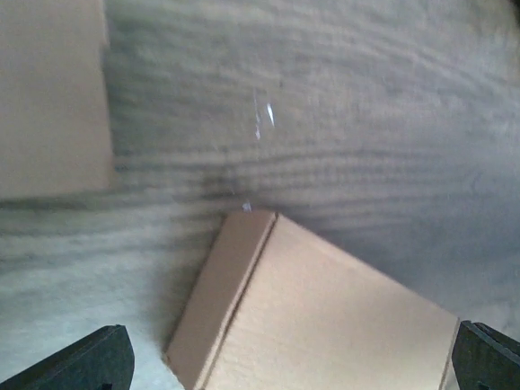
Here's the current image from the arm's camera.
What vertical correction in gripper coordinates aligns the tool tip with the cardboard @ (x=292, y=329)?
5.6 centimetres down

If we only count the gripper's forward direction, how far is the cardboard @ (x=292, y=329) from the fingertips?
approximately 6.6 centimetres

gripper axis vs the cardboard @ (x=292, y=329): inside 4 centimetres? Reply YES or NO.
NO

